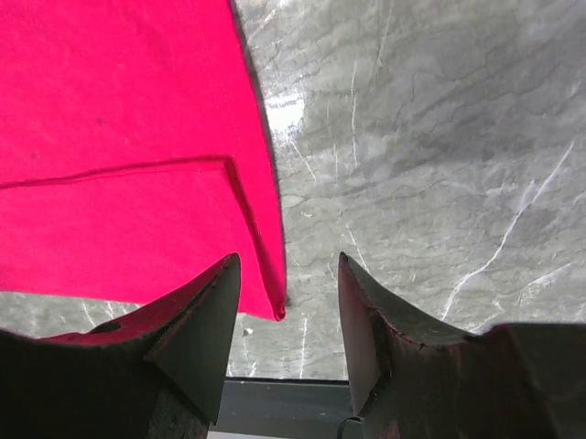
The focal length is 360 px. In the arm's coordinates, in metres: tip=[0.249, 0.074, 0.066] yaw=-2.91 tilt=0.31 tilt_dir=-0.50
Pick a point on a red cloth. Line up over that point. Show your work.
Red cloth: pixel (137, 178)
Spot straight below the gripper: (316, 188)
Error right in the picture ~ -0.107 m
Error up in the picture ~ -0.006 m (as if seen from straight overhead; perspective puts the point's pixel above the landing spot)
Picture right, in the arm's axes = (cos(yaw), sin(yaw)) = (cos(-2.91), sin(-2.91)) = (-0.973, -0.230)
Picture up, in the arm's axes = (-sin(yaw), cos(yaw)) = (0.230, -0.973)
Move = error right * picture right + error up * picture up = -0.107 * (-0.973, -0.230) + (-0.006) * (0.230, -0.973) = (0.103, 0.030) m
New position = tip + move = (0.249, 0.074) + (0.103, 0.030) = (0.352, 0.104) m
Distance to move = sqrt(0.103**2 + 0.030**2) = 0.107 m
Lined up already (within 0.02 m)? 0.107 >= 0.02, so no
